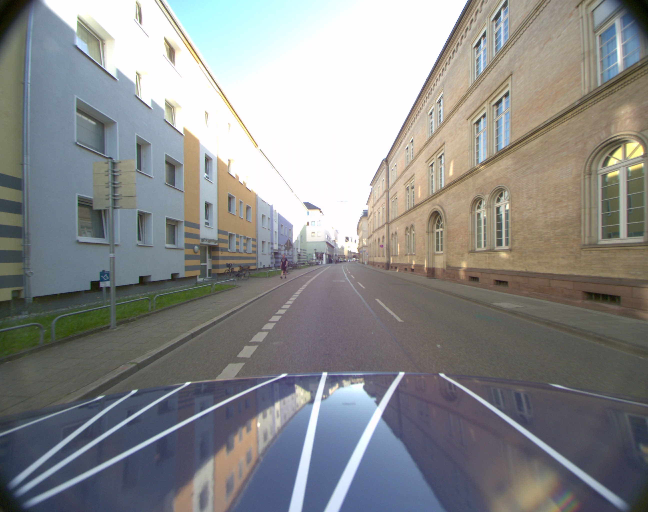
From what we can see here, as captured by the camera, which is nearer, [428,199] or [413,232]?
[428,199]

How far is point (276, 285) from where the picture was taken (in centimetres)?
1353

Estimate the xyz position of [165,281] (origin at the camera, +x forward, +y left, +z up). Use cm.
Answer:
(981, 691, -98)

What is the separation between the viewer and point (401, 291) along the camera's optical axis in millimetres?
11451

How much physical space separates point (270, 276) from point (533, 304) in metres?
15.0

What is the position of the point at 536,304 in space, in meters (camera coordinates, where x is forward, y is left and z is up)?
(7.72, -7.17, -1.55)

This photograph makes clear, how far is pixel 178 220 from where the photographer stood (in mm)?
10737

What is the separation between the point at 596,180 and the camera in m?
6.25

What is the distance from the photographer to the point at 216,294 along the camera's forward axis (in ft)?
31.6

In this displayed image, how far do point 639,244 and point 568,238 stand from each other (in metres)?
1.50

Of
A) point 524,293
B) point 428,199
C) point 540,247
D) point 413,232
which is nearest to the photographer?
point 540,247

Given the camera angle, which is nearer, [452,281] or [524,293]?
[524,293]

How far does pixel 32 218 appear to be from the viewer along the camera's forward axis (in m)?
5.50

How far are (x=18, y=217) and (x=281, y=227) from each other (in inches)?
984

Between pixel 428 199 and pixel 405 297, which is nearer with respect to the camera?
pixel 405 297

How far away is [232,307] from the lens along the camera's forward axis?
7688 millimetres

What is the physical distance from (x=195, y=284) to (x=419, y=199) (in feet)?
56.6

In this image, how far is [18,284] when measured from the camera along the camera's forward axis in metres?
5.20

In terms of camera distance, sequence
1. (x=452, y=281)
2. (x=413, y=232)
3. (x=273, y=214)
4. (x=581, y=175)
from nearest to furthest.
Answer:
(x=581, y=175), (x=452, y=281), (x=413, y=232), (x=273, y=214)

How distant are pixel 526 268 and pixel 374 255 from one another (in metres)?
29.0

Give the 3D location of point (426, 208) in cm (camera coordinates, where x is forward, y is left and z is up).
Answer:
(1738, -774, 384)

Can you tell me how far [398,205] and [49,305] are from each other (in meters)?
25.3

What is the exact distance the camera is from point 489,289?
33.5 feet
